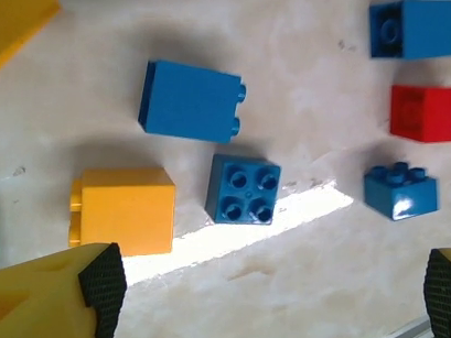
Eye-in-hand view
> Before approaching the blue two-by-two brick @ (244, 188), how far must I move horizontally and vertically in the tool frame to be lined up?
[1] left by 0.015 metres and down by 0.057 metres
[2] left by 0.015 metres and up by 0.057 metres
1
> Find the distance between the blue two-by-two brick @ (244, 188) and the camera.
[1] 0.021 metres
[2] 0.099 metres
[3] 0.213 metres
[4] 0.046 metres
3
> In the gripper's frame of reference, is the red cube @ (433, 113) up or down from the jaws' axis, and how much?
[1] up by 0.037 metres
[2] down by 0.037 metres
2
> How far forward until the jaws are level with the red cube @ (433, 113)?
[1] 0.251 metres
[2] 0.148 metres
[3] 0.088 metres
2
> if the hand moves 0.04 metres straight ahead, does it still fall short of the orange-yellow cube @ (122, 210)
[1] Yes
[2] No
1
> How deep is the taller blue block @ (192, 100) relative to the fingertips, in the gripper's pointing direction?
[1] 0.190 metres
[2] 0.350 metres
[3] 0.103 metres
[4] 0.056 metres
3
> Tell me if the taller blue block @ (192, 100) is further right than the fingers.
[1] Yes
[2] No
2
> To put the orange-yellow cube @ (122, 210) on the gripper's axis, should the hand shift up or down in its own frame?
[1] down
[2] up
1
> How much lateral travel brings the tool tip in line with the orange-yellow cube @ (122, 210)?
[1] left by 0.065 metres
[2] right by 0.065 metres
1
